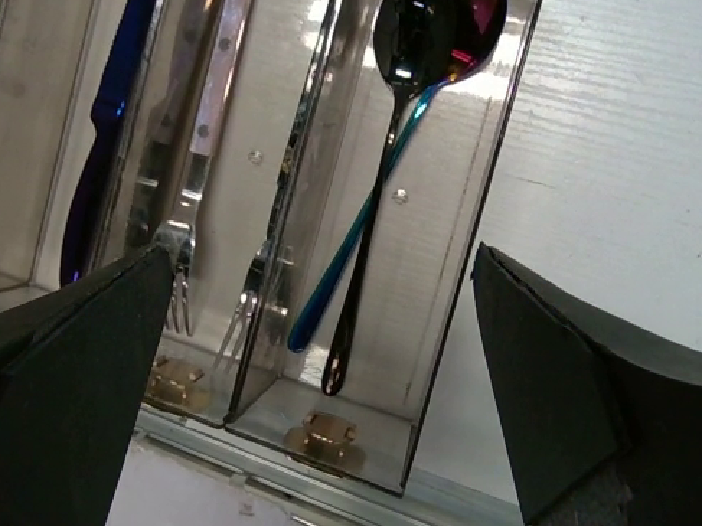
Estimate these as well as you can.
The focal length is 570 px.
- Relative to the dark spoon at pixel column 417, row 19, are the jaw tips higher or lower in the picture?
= lower
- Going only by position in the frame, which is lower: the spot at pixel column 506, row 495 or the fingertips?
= the spot at pixel column 506, row 495
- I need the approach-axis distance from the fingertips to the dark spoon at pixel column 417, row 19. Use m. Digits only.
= 0.139
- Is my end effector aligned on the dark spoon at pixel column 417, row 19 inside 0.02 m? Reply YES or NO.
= NO
